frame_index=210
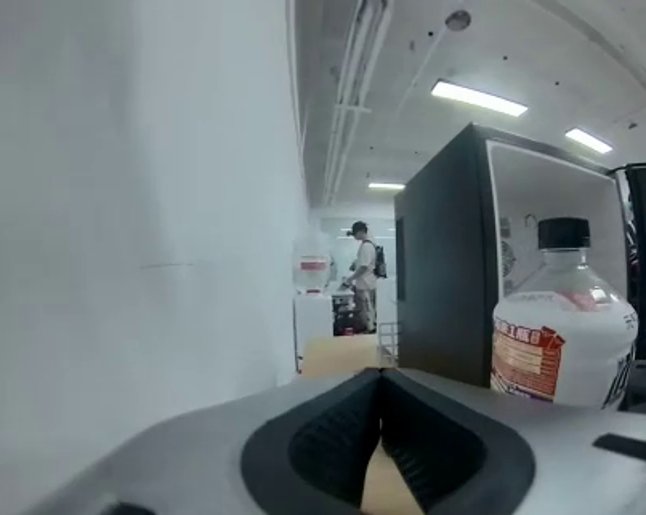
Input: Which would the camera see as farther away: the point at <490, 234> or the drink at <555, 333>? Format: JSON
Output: {"result": "point at <490, 234>"}
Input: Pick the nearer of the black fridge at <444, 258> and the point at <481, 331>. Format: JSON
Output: {"result": "point at <481, 331>"}
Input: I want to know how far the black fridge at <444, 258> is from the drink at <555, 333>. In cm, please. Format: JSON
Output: {"result_cm": 27.9}
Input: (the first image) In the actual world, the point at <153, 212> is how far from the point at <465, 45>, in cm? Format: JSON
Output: {"result_cm": 345.5}
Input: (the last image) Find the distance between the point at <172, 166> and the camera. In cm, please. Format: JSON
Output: {"result_cm": 29.1}
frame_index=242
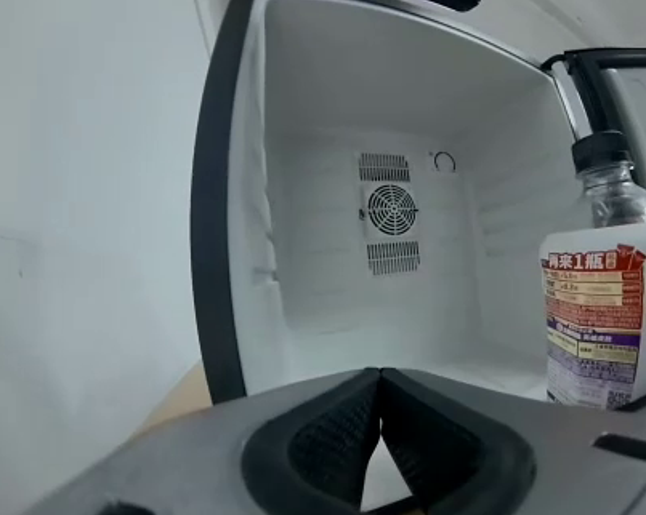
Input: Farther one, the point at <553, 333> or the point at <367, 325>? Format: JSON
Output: {"result": "point at <367, 325>"}
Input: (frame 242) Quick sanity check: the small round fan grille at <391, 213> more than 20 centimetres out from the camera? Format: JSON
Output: {"result": true}
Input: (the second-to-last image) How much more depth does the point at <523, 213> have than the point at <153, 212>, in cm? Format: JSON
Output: {"result_cm": 20.2}
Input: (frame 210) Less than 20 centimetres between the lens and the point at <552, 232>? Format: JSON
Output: {"result": true}
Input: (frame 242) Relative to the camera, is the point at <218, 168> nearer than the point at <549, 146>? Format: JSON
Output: {"result": true}
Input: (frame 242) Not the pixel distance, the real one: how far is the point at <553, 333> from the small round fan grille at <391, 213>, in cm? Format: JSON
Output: {"result_cm": 29.8}
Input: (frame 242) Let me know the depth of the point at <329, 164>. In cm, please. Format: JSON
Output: {"result_cm": 35.8}
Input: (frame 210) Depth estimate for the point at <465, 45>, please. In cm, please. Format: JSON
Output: {"result_cm": 194.0}
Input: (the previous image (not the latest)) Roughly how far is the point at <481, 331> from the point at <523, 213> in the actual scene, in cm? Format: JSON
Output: {"result_cm": 42.1}
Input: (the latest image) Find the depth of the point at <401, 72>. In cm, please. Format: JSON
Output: {"result_cm": 23.4}
